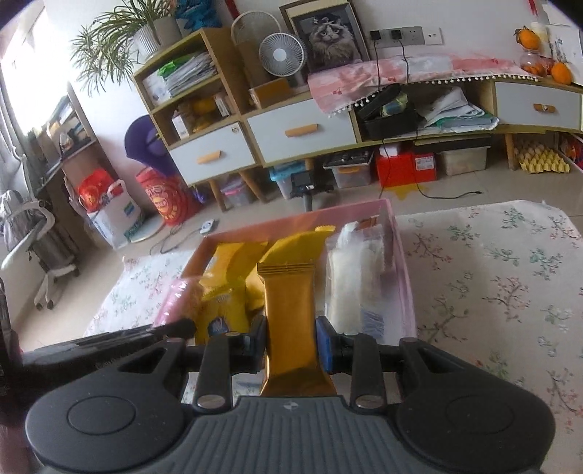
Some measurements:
Estimate the true distance between the gold snack bar at 290,314 and the surface at 292,95.
About 94.1cm.
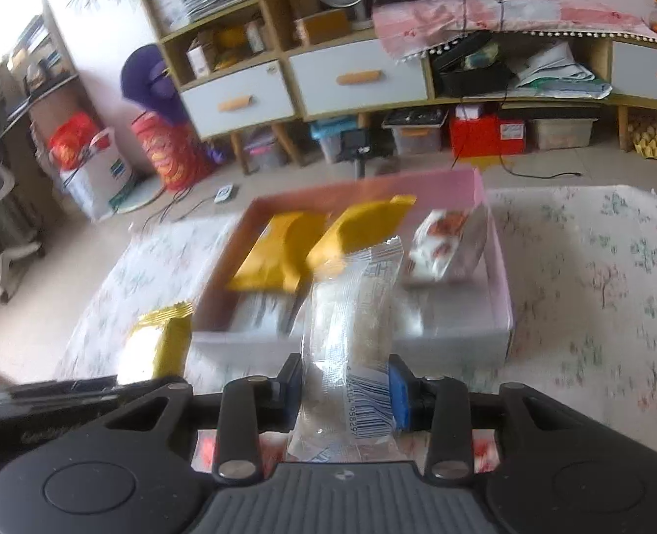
Estimate the true distance between the surface at 34,254 and the box at 500,273.
About 218.5cm.
